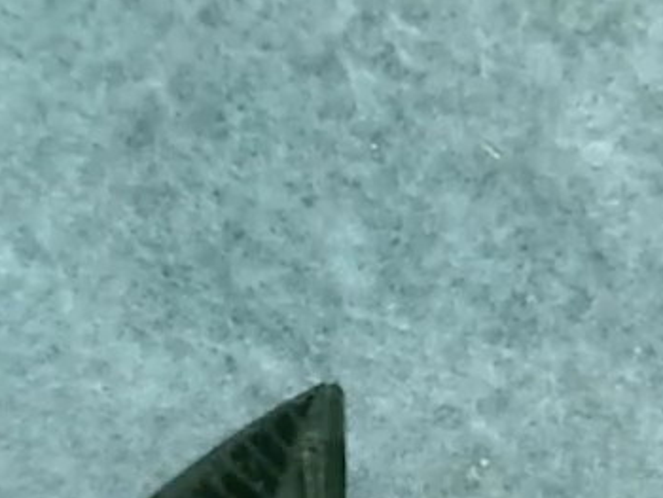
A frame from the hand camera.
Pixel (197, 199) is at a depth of 5.2 inches.
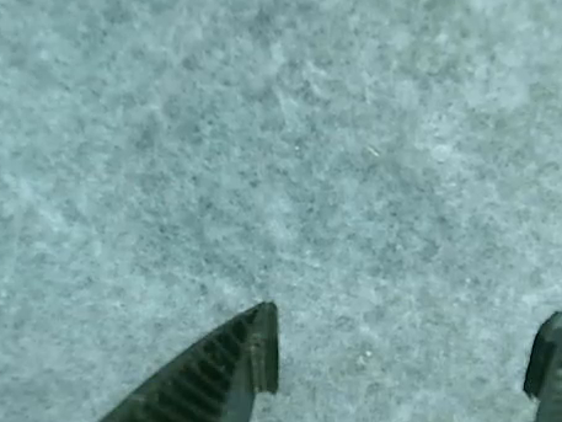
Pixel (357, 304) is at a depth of 5.2 inches.
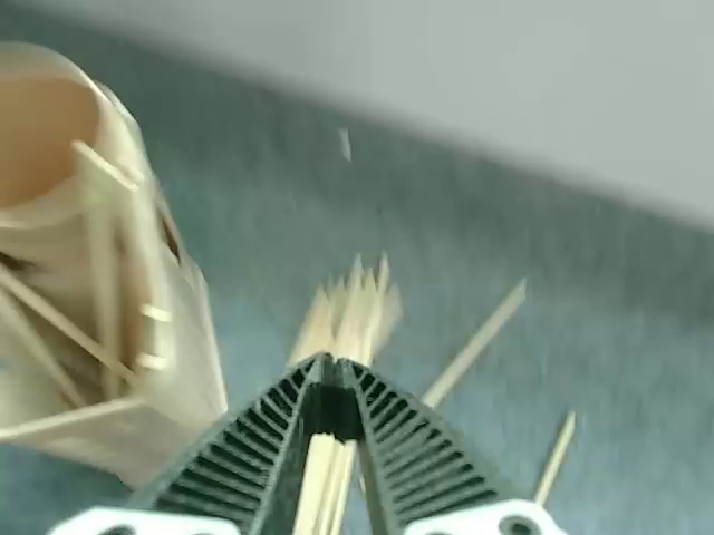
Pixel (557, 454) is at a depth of 13.2 inches.
